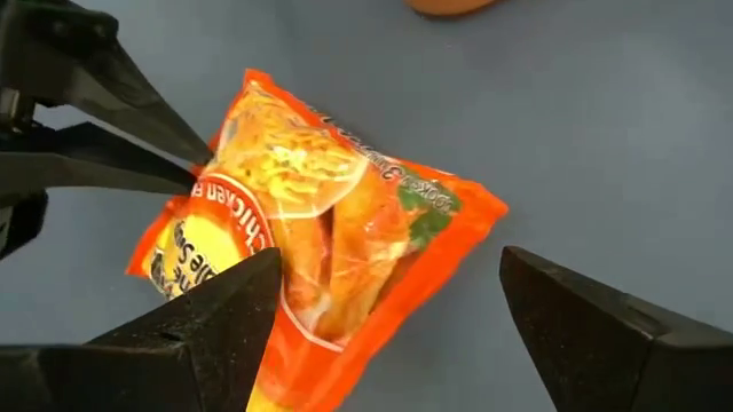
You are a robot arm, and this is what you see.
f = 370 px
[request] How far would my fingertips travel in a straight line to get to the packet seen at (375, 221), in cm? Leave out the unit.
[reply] 1.5
